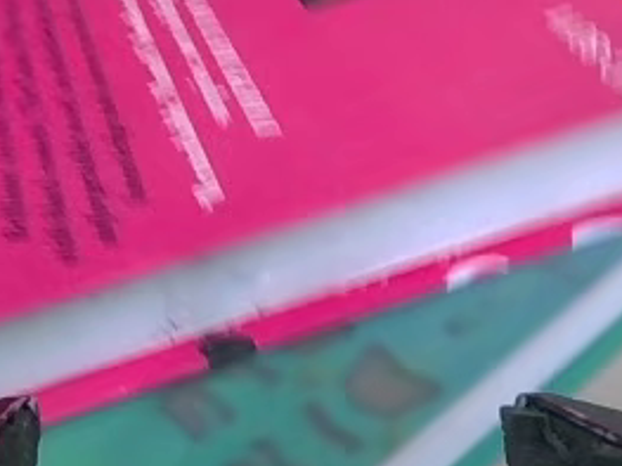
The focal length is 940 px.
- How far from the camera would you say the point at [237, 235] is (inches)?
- approx. 6.2 inches
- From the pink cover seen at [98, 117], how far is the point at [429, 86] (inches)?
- approx. 2.5 inches
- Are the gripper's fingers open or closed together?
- Open, set apart
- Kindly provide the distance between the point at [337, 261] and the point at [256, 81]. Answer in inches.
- approx. 1.7 inches
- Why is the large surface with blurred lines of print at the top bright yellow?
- It isn't yellow; that surface is bright pink.
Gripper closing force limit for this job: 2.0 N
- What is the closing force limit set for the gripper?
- 2.0 N
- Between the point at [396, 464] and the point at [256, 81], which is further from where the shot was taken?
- the point at [256, 81]
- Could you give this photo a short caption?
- Blurry close-up of bright pink and green items
